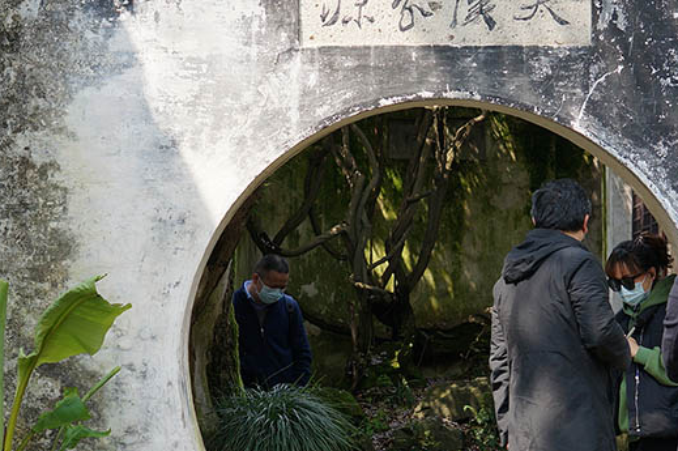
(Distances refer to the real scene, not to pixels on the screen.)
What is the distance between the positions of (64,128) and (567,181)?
2.50 metres

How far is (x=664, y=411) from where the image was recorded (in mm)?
6532

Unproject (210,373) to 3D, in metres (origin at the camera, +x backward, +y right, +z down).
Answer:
(-8.59, -0.77, 0.90)

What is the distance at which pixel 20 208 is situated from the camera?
6.90 meters

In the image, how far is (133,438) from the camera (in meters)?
6.76

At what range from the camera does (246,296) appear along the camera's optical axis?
10.1 meters

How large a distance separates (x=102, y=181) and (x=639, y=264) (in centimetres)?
272

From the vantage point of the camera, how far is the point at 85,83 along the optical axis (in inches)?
272

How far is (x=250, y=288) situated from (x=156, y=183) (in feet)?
11.0

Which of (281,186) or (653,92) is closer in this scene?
(653,92)

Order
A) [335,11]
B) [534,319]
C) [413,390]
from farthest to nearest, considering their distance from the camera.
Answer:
1. [413,390]
2. [335,11]
3. [534,319]

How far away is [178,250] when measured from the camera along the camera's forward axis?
6.80 metres

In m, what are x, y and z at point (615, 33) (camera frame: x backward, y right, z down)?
(-6.77, 1.33, -0.93)

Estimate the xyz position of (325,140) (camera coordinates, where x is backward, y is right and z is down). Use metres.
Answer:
(-13.10, -0.11, -0.78)

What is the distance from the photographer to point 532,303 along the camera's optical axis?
581cm

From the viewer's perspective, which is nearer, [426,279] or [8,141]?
[8,141]

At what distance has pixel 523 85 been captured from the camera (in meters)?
6.78

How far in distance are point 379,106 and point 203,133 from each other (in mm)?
851

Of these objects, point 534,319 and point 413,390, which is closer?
point 534,319

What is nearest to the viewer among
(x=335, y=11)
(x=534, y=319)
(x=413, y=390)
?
(x=534, y=319)

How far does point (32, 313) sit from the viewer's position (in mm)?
6866

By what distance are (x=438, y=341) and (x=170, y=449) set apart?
6.92 meters

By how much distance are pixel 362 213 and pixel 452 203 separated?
1291 millimetres
